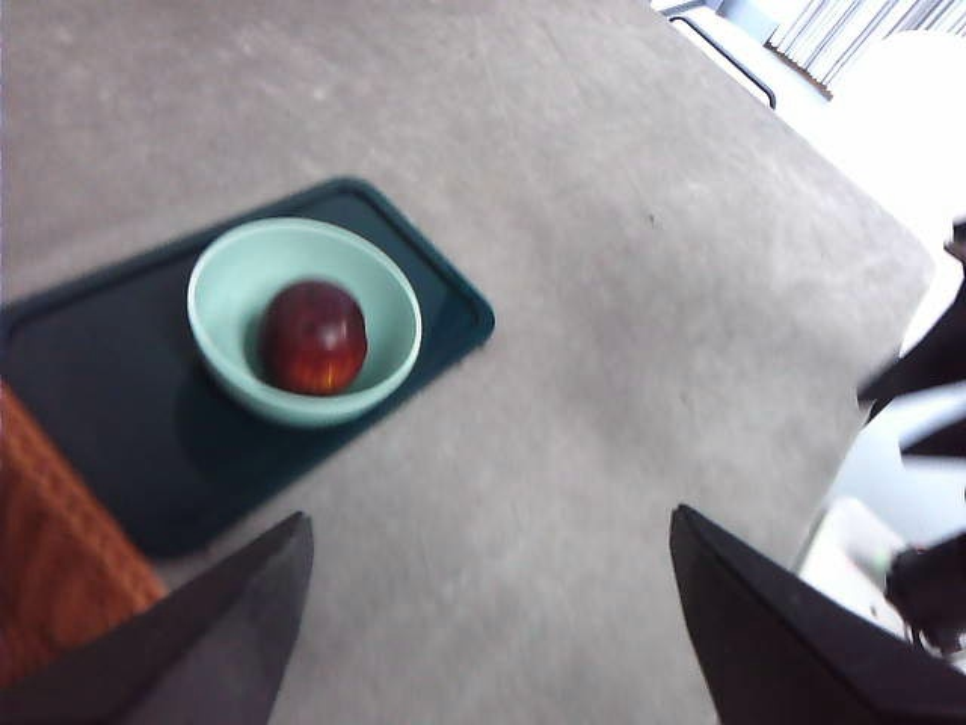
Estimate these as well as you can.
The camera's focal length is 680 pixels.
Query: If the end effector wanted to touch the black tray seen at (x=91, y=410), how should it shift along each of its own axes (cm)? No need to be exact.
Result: left by 20 centimeters, down by 7 centimeters, forward by 21 centimeters
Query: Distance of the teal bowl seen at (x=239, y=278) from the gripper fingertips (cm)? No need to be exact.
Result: ~32 centimeters
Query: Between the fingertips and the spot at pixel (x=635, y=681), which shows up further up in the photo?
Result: the fingertips
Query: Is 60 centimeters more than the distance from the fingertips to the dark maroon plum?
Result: yes
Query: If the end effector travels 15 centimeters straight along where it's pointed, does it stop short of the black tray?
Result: yes
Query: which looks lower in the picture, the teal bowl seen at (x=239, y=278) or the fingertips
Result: the fingertips
